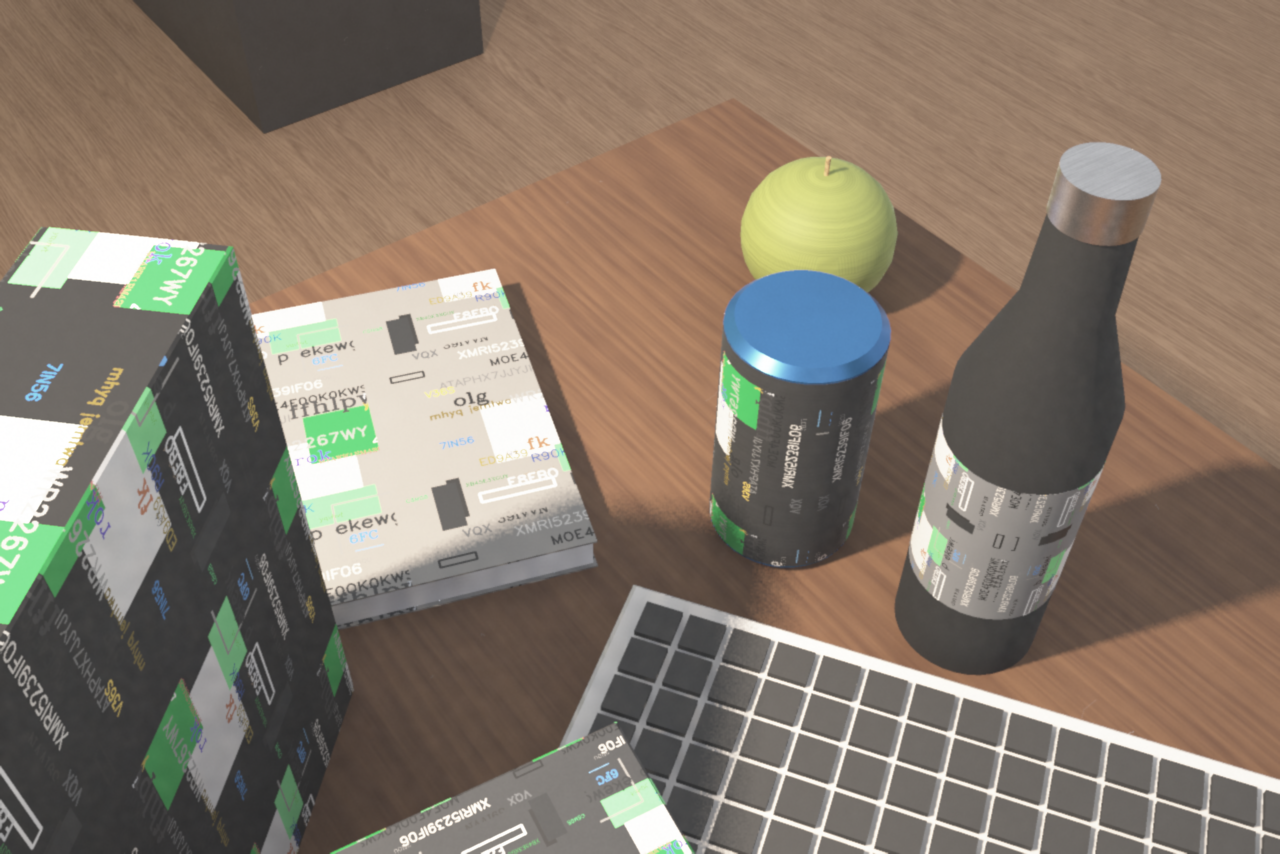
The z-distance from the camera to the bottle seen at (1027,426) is 43.8 cm.
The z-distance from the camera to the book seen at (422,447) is 60.0 cm.
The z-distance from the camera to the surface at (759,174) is 78.3 cm.
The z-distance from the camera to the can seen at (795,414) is 50.3 cm.
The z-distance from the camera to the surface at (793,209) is 64.7 cm.
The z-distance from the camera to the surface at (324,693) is 49.2 cm.
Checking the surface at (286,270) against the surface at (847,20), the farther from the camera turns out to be the surface at (847,20).
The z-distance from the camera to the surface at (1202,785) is 48.7 cm.
